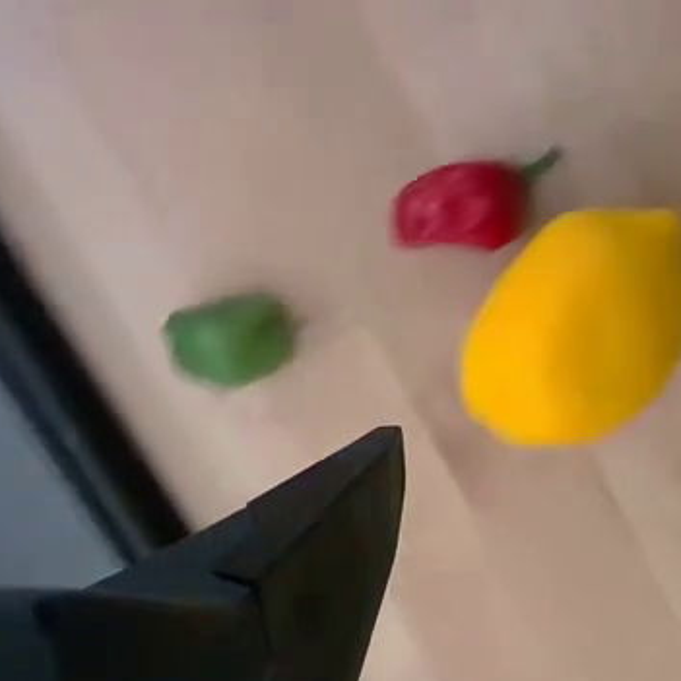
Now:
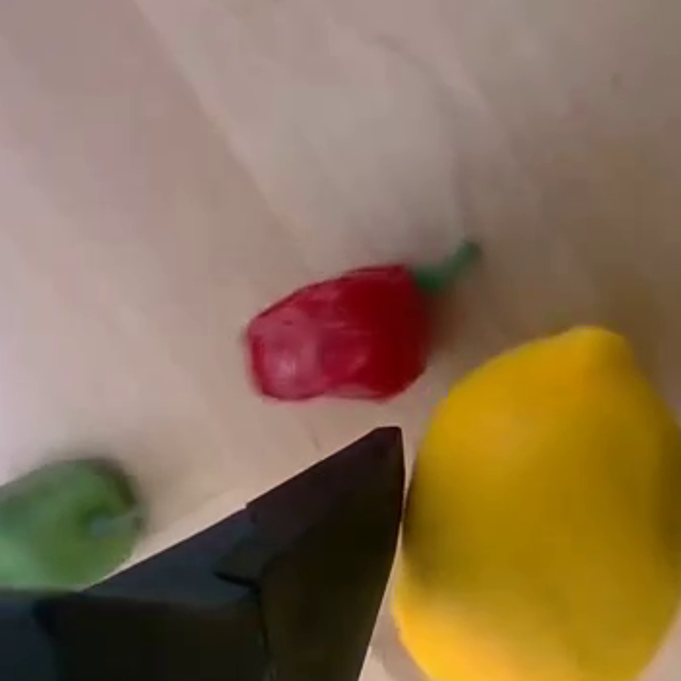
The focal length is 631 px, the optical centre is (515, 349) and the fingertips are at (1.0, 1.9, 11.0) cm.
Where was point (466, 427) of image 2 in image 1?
[544, 266]
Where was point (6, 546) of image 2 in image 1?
[214, 335]
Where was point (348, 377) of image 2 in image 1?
[464, 233]
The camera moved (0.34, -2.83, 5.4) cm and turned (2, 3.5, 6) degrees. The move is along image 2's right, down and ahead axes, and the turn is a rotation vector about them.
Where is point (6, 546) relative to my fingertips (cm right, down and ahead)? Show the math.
In image 1: (214, 335)
Lens distortion: small
With the camera's turn undone = (214, 335) rotated by (-2, -3.5, -6) degrees = (166, 392)
Shift in x = 166 - 6 = 160 px
Pixels from centre = 166 - 515 = -349 px
Depth = (focal length · move right - pixels from centre · move ahead) / shift = (631 · 0.34 - (-349) · 5.4) / 160 = (214.54 - (-1884.6)) / 160 = 2099.14 / 160 = 13.1 cm
Right of the camera = (x - centre x) · depth / focal length = (6 - 515) · 13.1 / 631 = -10.6 cm
Down from the camera = (y - centre y) · depth / focal length = (546 - 349) · 13.1 / 631 = 4.1 cm
Offset = (right, down, depth) - fingertips = (-10.6, 4.1, 13.1) - (1.0, 1.9, 11.0) = (-11.6, 2.2, 2.1) cm
Would the fingertips close on that exact spot? no
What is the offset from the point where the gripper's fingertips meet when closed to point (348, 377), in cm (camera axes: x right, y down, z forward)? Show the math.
In image 1: (464, 233)
Lens distortion: small
With the camera's turn undone = (464, 233) rotated by (-2, -3.5, -6) degrees = (415, 263)
Shift in y = 263 - 377 = -114 px
Pixels from centre = 263 - 349 = -86 px
Depth = (focal length · move down - pixels from centre · move ahead) / shift = (631 · (-2.83) - (-86) · 5.4) / (-114) = (-1785.73 - (-464.4)) / (-114) = -1321.33 / (-114) = 11.6 cm
Right of the camera = (x - centre x) · depth / focal length = (348 - 515) · 11.6 / 631 = -3.1 cm
Down from the camera = (y - centre y) · depth / focal length = (377 - 349) · 11.6 / 631 = 0.5 cm
Offset = (right, down, depth) - fingertips = (-3.1, 0.5, 11.6) - (1.0, 1.9, 11.0) = (-4.1, -1.4, 0.6) cm
Would the fingertips close on that exact spot? maybe
